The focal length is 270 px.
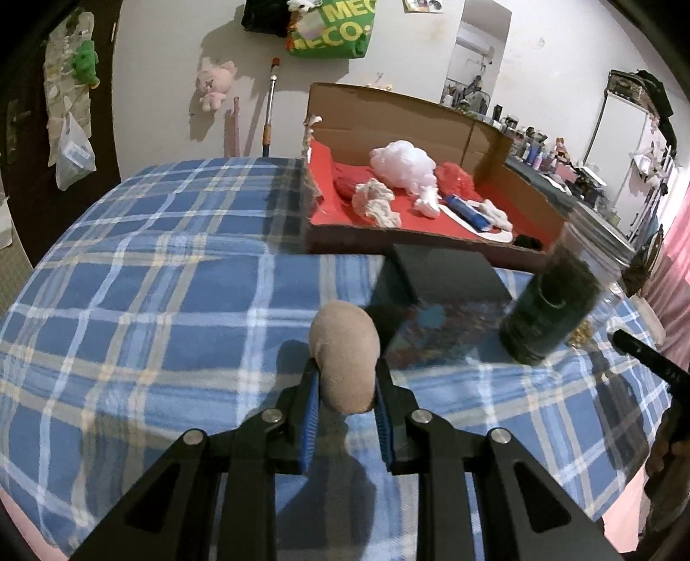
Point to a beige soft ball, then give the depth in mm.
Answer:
[345,358], 105 mm

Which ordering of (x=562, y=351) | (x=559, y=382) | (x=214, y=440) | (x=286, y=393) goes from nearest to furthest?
1. (x=214, y=440)
2. (x=286, y=393)
3. (x=559, y=382)
4. (x=562, y=351)

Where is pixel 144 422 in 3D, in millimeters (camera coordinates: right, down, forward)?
(-110, 67, 101)

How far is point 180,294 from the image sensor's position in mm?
167

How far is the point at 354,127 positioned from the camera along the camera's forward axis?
0.351m

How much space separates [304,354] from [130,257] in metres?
0.188

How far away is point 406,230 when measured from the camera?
19.7cm

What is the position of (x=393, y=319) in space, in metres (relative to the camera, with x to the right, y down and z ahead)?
(0.024, 0.010, 0.128)

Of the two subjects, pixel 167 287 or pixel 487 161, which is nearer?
pixel 167 287

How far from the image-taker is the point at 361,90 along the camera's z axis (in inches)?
12.03

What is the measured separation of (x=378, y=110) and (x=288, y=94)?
942mm

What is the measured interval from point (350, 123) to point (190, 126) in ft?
3.753

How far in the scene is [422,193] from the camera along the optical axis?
11.96 inches

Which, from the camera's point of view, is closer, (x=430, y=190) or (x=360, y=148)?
(x=430, y=190)

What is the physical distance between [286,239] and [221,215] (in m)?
0.084

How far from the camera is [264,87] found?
88.5 cm

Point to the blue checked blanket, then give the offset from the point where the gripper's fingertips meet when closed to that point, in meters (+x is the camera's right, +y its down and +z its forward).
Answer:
(151, 281), offset (-0.156, -0.050, 0.040)

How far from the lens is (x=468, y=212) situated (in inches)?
12.59

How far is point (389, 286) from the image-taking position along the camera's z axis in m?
0.133
